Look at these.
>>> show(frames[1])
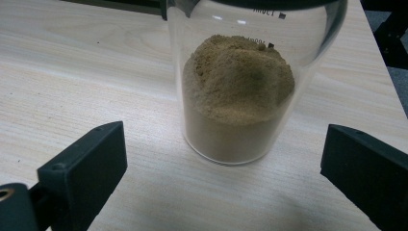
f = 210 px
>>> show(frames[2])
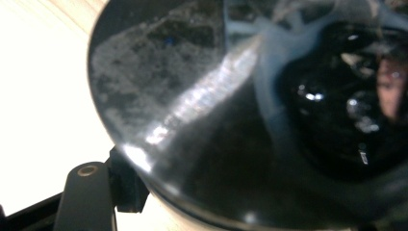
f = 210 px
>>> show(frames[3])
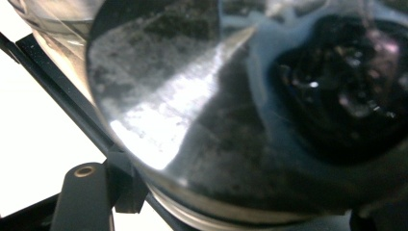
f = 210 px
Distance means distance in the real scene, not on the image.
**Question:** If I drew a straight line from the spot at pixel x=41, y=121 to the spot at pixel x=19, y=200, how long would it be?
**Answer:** About 7.7 centimetres apart.

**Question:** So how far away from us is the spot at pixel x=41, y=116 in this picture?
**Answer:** Depth: 22.0 centimetres.

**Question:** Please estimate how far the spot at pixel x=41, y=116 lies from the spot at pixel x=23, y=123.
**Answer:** Roughly 1.8 centimetres.

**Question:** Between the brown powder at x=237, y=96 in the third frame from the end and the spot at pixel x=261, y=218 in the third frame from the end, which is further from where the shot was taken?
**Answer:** The spot at pixel x=261, y=218 in the third frame from the end lies farther out.

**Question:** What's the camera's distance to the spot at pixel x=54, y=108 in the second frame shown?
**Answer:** Close to 26.5 centimetres.

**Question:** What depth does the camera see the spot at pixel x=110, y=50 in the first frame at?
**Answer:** Roughly 24.7 centimetres.

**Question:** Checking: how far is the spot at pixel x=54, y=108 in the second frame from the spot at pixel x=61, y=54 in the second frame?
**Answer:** That's roughly 7.1 centimetres.

